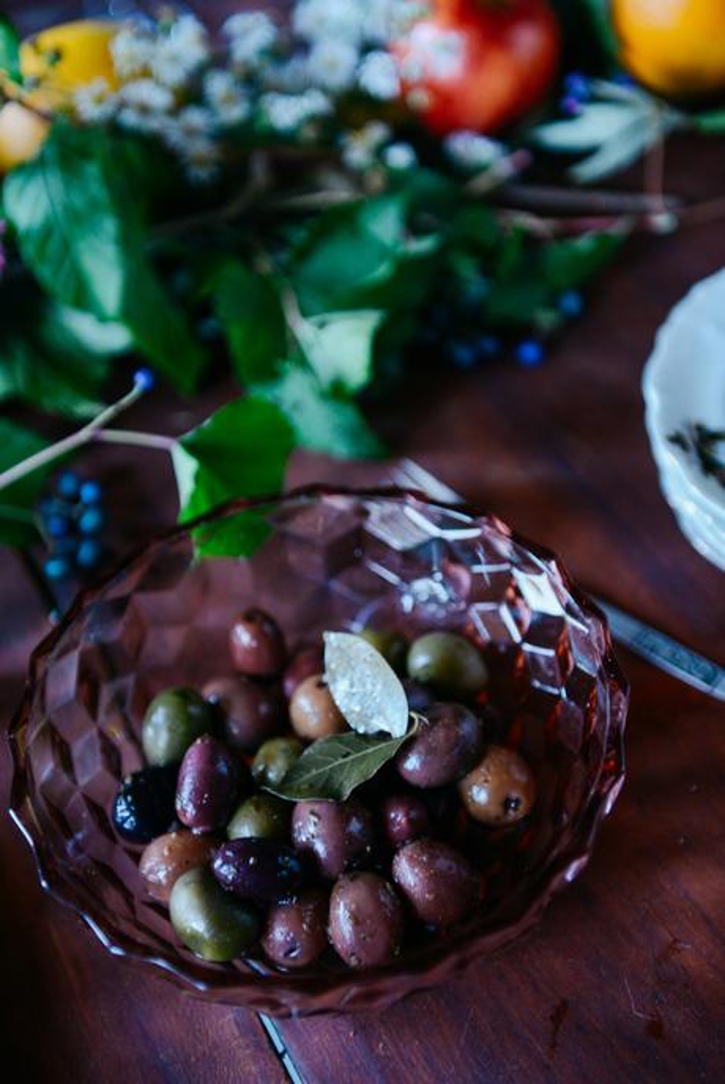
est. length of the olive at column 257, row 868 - 24 mm
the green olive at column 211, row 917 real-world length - 25 mm
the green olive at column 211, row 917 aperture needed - 17 mm
